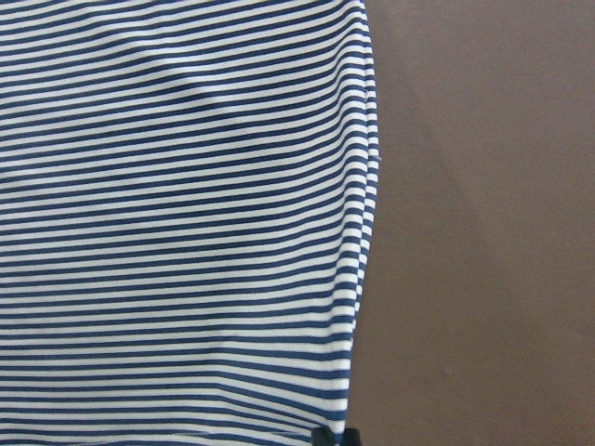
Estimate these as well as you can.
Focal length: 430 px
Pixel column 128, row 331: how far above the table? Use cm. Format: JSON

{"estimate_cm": 2.4}

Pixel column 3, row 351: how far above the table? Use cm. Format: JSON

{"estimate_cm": 2.8}

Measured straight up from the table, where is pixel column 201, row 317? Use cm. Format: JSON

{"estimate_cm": 2.3}

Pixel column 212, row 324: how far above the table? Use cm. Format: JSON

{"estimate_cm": 2.3}

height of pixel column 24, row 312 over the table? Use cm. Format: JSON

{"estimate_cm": 2.3}

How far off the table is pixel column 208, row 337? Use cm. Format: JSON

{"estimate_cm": 2.5}

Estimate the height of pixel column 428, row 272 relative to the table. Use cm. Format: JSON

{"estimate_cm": 0.0}

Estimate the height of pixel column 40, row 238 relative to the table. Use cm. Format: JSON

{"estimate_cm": 1.7}

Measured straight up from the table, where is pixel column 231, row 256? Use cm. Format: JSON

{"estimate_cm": 1.7}

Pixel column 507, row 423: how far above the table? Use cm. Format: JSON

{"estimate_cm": 0.0}

